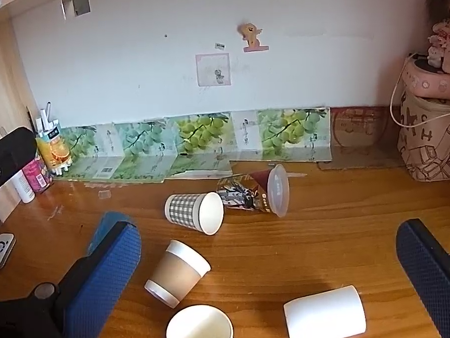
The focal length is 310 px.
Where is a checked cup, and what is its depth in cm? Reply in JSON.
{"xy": [194, 213], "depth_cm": 46.7}
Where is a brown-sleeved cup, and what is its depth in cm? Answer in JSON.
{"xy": [177, 273], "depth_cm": 36.8}
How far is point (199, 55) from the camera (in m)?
0.600
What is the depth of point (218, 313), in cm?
28.9
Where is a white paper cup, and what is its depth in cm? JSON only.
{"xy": [203, 332], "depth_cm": 31.2}
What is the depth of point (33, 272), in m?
0.409
